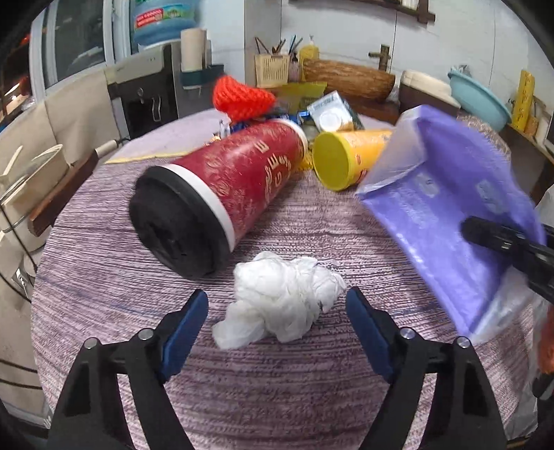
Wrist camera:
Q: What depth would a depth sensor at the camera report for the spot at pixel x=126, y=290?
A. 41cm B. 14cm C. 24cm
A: B
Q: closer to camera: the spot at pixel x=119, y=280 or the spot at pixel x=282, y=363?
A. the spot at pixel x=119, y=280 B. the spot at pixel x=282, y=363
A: B
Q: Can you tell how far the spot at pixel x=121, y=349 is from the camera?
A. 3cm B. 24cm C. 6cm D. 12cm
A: C
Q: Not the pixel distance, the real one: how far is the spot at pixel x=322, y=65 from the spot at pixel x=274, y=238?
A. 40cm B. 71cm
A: B
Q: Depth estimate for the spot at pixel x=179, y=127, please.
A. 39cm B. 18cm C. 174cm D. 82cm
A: A
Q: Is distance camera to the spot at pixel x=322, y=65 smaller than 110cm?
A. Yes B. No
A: A
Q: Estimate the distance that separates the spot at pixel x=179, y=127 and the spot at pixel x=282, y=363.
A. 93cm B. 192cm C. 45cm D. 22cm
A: C
